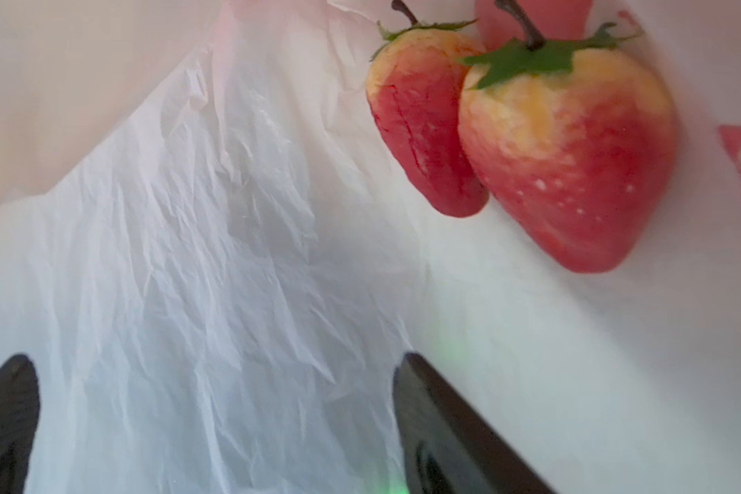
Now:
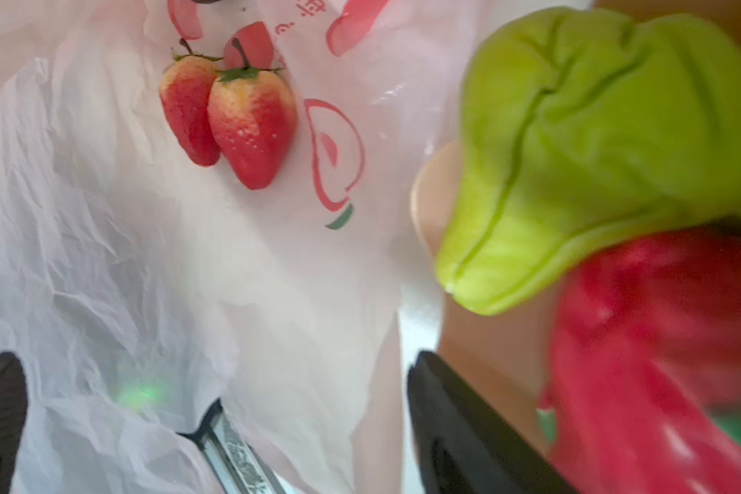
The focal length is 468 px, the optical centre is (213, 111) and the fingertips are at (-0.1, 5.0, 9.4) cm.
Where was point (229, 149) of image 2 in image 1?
[513, 202]
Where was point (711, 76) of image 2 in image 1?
out of view
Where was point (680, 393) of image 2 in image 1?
out of view
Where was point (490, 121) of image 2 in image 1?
out of view
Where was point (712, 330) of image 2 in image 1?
out of view
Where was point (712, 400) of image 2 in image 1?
out of view
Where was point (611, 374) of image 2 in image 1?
out of view
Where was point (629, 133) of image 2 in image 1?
out of view
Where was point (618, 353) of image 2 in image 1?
out of view
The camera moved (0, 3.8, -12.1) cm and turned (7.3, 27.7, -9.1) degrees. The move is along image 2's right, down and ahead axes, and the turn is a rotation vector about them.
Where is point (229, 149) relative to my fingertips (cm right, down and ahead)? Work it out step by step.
Same point in image 1: (513, 202)
Lens distortion: small
Without the rotation = (513, 202) rotated by (-7.3, -27.7, 9.1) degrees = (240, 272)
Parallax in y = 272 - 149 = 123 px
Pixels from centre = 272 - 111 = 161 px
Depth = (focal length * move down - pixels from centre * move ahead) / parallax = (468 * 3.8 - 161 * (-12.1)) / 123 = (1778.4 - (-1948.1)) / 123 = 3726.5 / 123 = 30.3 cm
Right of the camera: about 1.0 cm
Down from the camera: about 2.3 cm
Offset = (right, down, depth) - fingertips = (1.0, 2.3, 30.3) - (-0.1, 5.0, 9.4) = (1.1, -2.7, 20.9) cm
Between the fingers? no
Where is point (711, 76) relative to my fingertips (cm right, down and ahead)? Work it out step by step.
Same point in image 1: out of view, so can't triangulate
Depth by eye: about 11.1 cm
Right of the camera = (x - centre x) * depth / focal length = (711 - 213) * 11.1 / 468 = 11.8 cm
Down from the camera = (y - centre y) * depth / focal length = (76 - 111) * 11.1 / 468 = -0.8 cm
Offset = (right, down, depth) - fingertips = (11.8, -0.8, 11.1) - (-0.1, 5.0, 9.4) = (11.9, -5.8, 1.7) cm
Between the fingers? no
